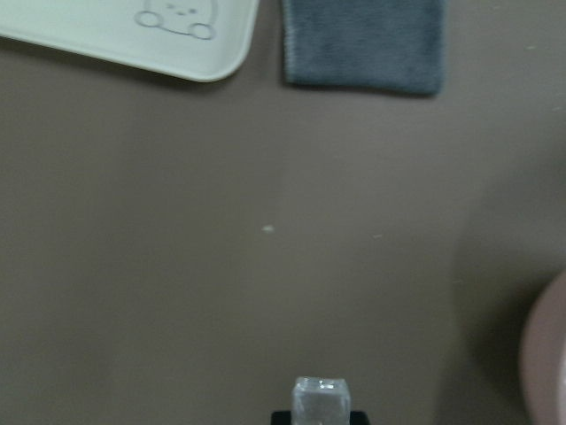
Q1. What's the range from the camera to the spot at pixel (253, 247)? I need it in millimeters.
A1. approx. 313mm

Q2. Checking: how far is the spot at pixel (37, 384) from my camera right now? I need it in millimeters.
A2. approx. 305mm

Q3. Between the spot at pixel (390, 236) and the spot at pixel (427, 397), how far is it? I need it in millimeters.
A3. approx. 125mm

